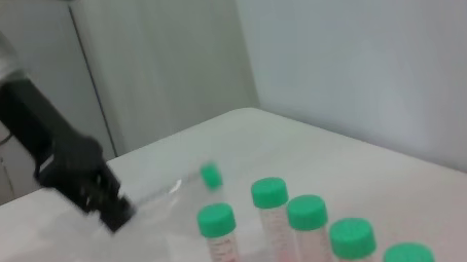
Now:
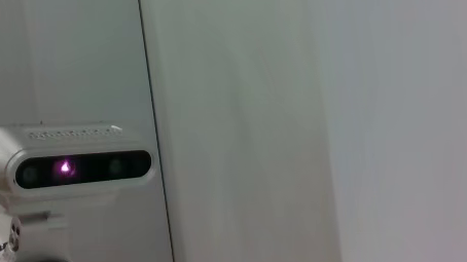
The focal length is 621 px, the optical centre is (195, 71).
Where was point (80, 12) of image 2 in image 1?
out of view
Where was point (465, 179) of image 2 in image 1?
out of view
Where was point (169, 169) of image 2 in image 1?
[83, 20]
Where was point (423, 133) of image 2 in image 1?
out of view
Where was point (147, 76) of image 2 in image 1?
out of view
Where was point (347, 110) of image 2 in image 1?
out of view
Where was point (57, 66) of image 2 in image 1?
out of view
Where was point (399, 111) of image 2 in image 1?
out of view
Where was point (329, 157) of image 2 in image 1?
out of view
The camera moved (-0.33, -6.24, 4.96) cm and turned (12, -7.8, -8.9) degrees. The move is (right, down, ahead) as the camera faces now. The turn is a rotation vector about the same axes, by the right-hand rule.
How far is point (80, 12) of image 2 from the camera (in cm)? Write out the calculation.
Match in image 1: out of view, so can't triangulate
Estimated depth ≈ 152.1 cm
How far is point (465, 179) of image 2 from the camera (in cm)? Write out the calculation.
Match in image 1: out of view, so can't triangulate
Estimated depth ≈ 53.6 cm
